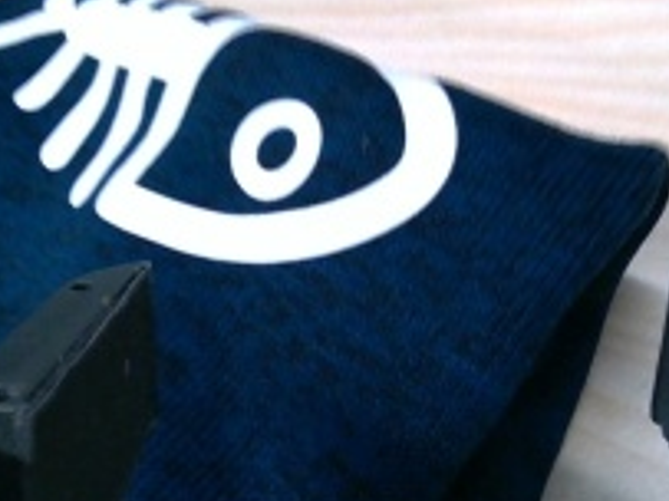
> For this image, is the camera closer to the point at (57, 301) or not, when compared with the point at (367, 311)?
yes
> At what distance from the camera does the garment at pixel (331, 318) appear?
12.6 centimeters
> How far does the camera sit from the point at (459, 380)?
11.4 centimeters
